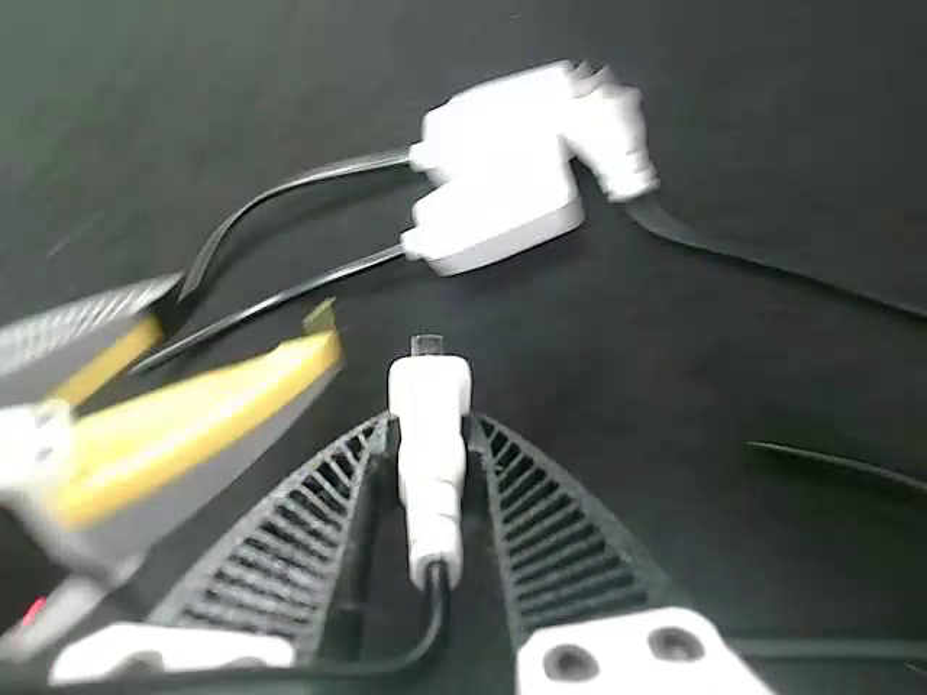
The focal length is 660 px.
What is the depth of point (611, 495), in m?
0.205
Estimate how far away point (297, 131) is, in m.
0.298
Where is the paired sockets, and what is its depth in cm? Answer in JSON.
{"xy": [507, 165], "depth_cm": 22.9}
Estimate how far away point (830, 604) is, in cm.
17.8
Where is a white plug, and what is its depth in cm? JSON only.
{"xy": [430, 393], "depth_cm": 13.1}
